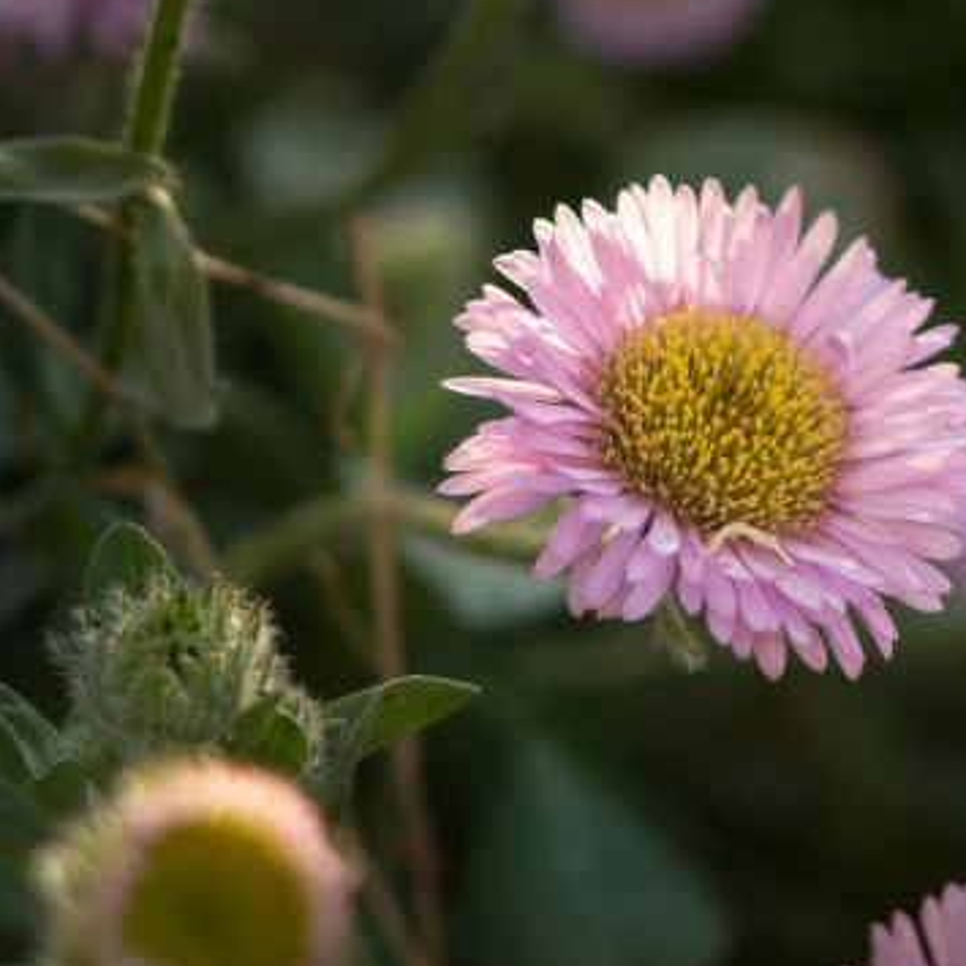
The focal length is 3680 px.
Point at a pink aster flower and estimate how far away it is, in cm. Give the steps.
Location: (719, 420)
Opposite edges: (491, 289), (953, 556)
Span in pixels = sqrt((953 - 491)**2 + (556 - 289)**2) = 534 px
True span ~ 3.2 cm
Distance = focal length * true span / span in pixels = 3680 * 3.2 / 534 = 22.1 cm
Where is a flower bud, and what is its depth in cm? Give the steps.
Location: (194, 893)
Opposite edges: (42, 907), (352, 880)
Span in pixels = sqrt((352 - 42)**2 + (907 - 880)**2) = 311 px
True span ~ 1.5 cm
Distance = focal length * true span / span in pixels = 3680 * 1.5 / 311 = 17.7 cm
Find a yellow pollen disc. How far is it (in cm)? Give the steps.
Location: (722, 423)
Opposite edges: (608, 360), (831, 483)
Span in pixels = sqrt((831 - 608)**2 + (483 - 360)**2) = 255 px
True span ~ 1.6 cm
Distance = focal length * true span / span in pixels = 3680 * 1.6 / 255 = 23.1 cm
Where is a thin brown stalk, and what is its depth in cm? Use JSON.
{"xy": [390, 597], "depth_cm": 26.2}
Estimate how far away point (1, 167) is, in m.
0.227
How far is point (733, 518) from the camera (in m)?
0.221
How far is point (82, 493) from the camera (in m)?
0.260
